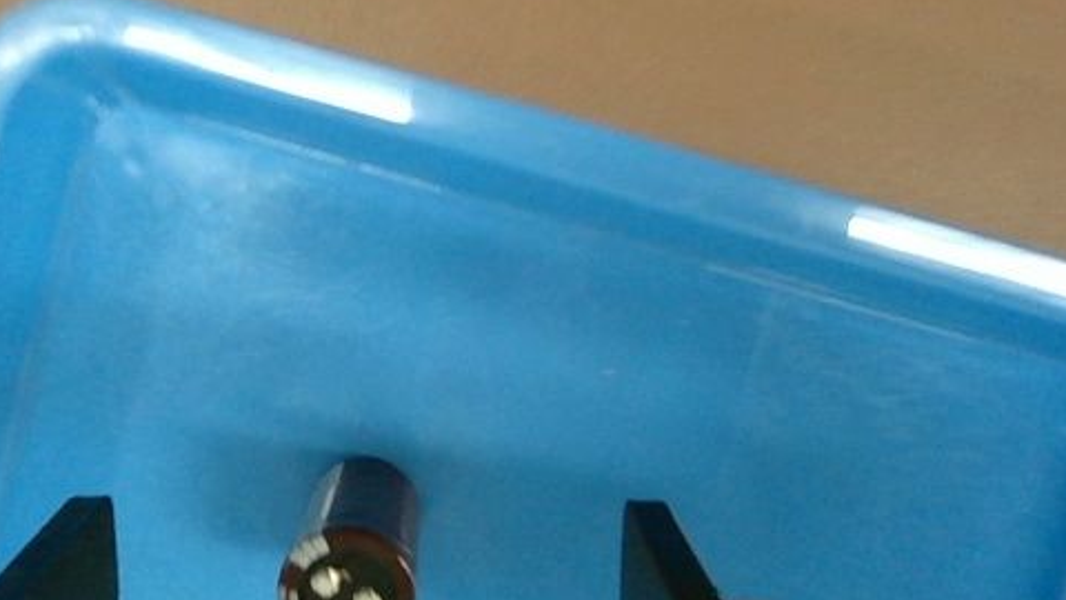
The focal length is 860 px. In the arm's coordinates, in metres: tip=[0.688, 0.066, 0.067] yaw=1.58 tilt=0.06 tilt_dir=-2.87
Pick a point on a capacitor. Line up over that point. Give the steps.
Capacitor: pixel (349, 570)
Where the gripper would land: (378, 496)
Offset right in the picture ≈ -0.005 m
Offset up in the picture ≈ -0.011 m
Picture right, in the arm's axes = (cos(yaw), sin(yaw)) = (cos(1.58), sin(1.58)) = (-0.009, 1.000)
Picture up, in the arm's axes = (-sin(yaw), cos(yaw)) = (-1.000, -0.009)
Move = offset right × picture right + offset up × picture up = -0.005 × (-0.009, 1.000) + (-0.011) × (-1.000, -0.009) = (0.011, -0.005) m
Target = tip + move = (0.688, 0.066) + (0.011, -0.005) = (0.699, 0.061) m
Length of the move = √(0.011² + (-0.005)²) = 0.012 m
Lined up before the move (within 0.02 m)? 0.012 < 0.02, so yes
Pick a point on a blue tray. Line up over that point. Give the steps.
Blue tray: pixel (220, 258)
Where the gripper would land: (378, 496)
Offset right in the picture ≈ -0.043 m
Offset up in the picture ≈ 0.051 m
Picture right, in the arm's axes = (cos(yaw), sin(yaw)) = (cos(1.58), sin(1.58)) = (-0.009, 1.000)
Picture up, in the arm's axes = (-sin(yaw), cos(yaw)) = (-1.000, -0.009)
Move = offset right × picture right + offset up × picture up = -0.043 × (-0.009, 1.000) + 0.051 × (-1.000, -0.009) = (-0.051, -0.043) m
Target = tip + move = (0.688, 0.066) + (-0.051, -0.043) = (0.637, 0.023) m
Length of the move = √((-0.051)² + (-0.043)²) = 0.067 m
Lined up before the move (within 0.02 m)? 0.067 ≥ 0.02, so no
